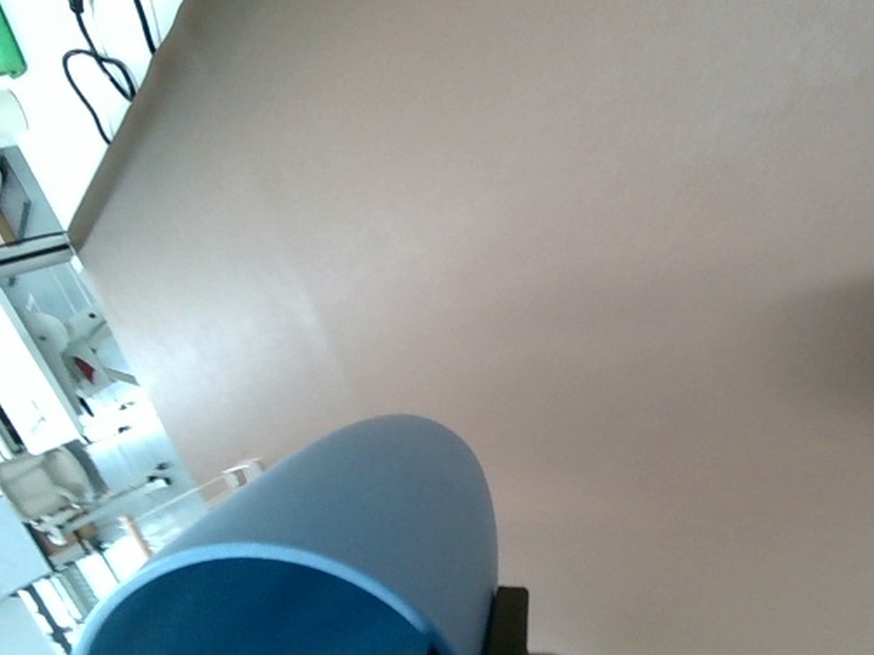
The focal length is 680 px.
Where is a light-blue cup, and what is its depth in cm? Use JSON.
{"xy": [348, 563], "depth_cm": 10.8}
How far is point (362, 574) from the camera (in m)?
0.107
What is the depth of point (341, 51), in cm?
48.1
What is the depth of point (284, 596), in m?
0.177
